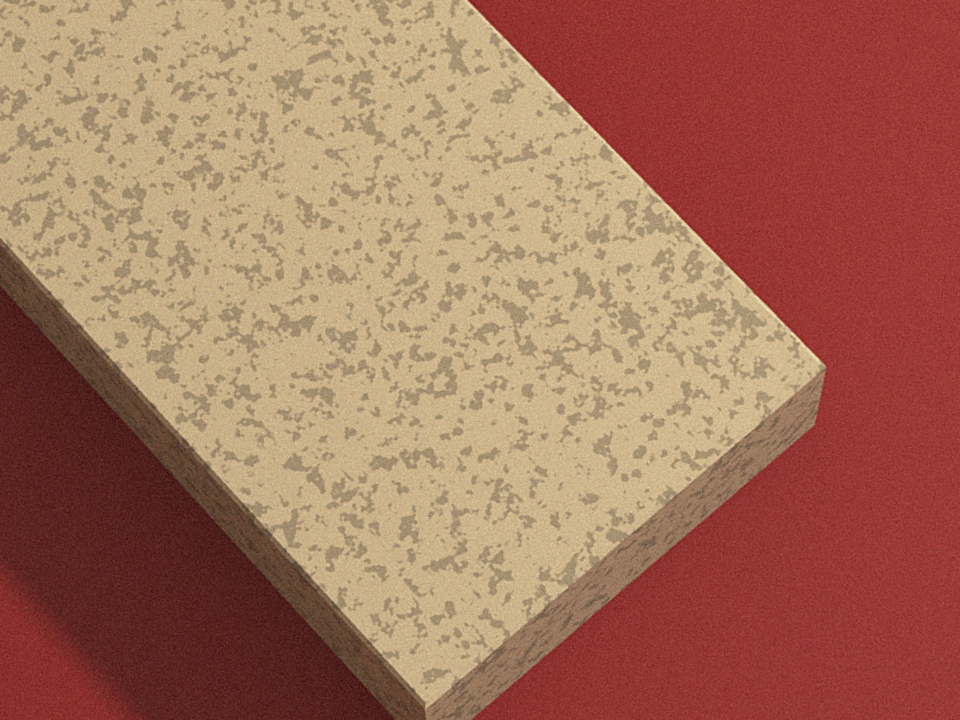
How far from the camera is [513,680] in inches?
30.42

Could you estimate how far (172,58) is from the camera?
784 millimetres

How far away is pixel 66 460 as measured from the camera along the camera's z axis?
792 millimetres

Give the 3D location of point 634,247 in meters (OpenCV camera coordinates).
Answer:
(0.029, -0.021, 0.770)

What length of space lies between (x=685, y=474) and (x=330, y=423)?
6.6 centimetres

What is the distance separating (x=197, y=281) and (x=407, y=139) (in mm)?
48

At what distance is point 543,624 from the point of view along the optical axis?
29.76 inches

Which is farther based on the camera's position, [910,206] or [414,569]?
[910,206]

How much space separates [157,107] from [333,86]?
3.3 cm

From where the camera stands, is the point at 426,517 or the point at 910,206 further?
the point at 910,206

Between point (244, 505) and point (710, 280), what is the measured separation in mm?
96

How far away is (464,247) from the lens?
30.33 inches

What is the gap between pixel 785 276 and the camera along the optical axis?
80.4 centimetres

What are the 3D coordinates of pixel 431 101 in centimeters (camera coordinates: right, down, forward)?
(-0.9, -4.9, 78.1)

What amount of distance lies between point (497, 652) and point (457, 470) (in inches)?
1.35

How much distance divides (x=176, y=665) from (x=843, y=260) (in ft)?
0.496

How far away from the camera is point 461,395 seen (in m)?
0.760

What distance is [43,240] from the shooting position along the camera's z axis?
0.771 metres

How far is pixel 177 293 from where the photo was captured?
2.518 ft

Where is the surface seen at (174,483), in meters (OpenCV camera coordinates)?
(-0.058, 0.024, 0.790)
